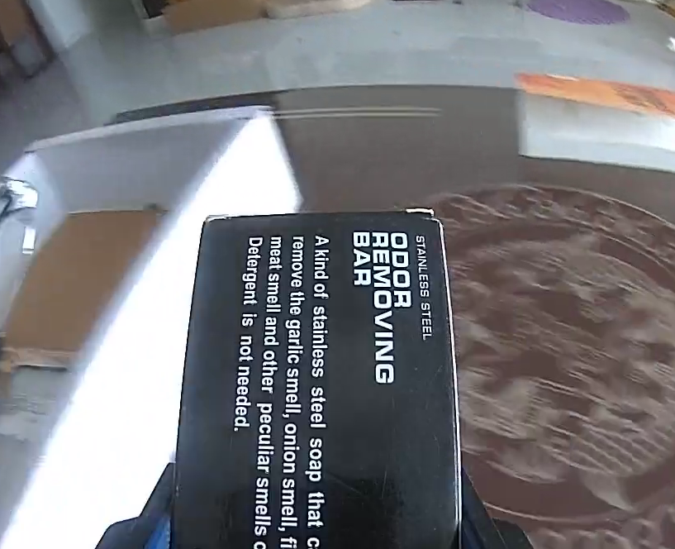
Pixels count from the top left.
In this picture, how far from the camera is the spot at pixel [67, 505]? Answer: Estimated at 22.8 cm.
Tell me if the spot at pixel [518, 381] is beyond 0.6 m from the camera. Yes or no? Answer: No
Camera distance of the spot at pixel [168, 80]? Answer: 228.5 cm, roughly.
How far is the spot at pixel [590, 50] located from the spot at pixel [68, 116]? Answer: Straight line: 251.0 cm.
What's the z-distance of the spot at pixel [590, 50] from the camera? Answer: The depth is 171.8 cm.
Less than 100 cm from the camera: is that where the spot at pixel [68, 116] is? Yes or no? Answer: No
